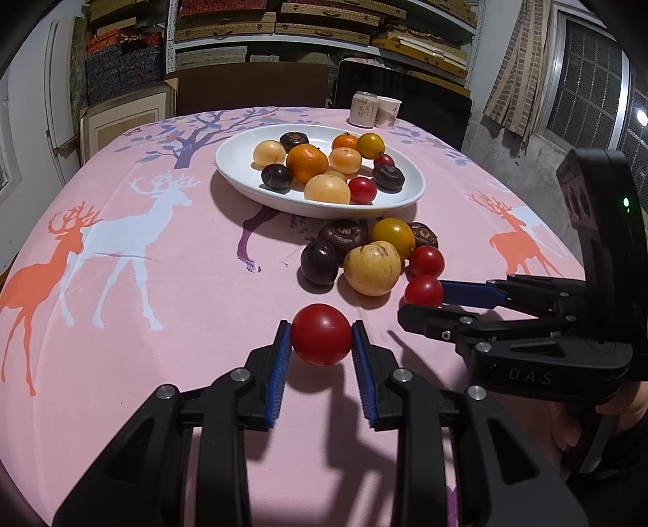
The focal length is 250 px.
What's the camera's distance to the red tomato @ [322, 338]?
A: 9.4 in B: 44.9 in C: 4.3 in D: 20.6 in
C
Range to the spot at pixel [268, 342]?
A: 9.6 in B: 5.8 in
B
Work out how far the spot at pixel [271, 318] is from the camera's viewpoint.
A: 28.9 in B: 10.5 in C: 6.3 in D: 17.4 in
C
